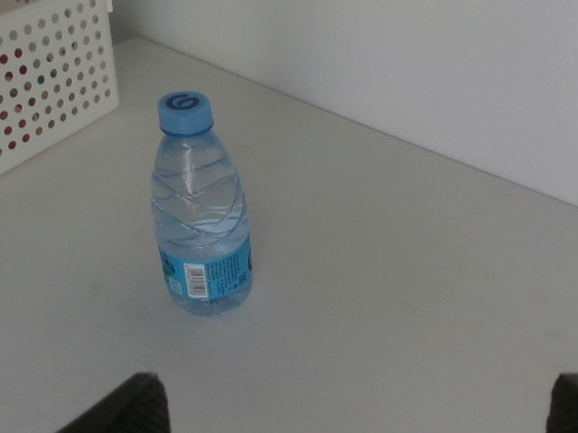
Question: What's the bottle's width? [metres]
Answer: 0.063

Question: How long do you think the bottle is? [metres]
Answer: 0.162

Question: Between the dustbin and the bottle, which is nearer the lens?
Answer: bottle

